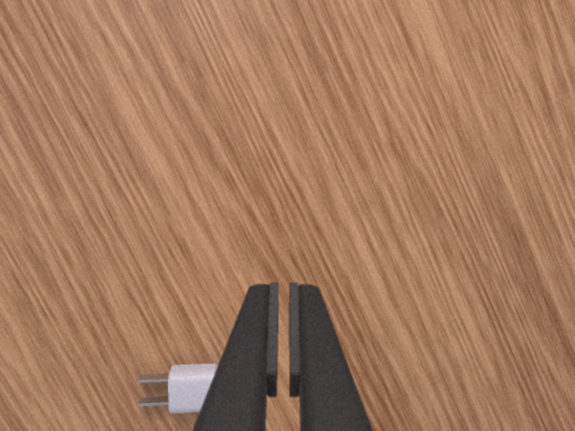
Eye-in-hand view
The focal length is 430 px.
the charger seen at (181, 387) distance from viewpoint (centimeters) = 22.0
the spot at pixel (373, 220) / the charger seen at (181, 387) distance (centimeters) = 13.4
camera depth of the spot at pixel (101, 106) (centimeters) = 21.9
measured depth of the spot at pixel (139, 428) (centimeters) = 23.6
